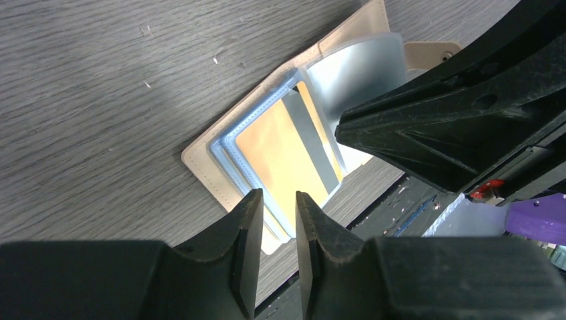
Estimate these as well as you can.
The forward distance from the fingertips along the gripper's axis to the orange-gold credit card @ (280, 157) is 29 mm.
